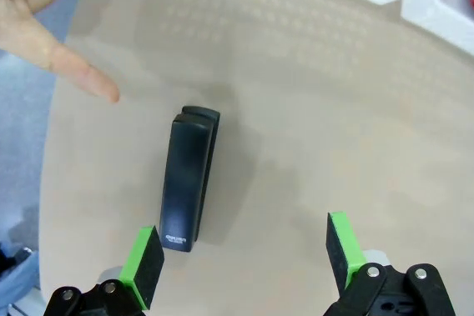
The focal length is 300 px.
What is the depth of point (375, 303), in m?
0.085
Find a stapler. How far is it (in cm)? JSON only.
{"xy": [189, 179], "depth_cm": 21.5}
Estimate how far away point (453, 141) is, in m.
0.248
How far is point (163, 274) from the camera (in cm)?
28.0
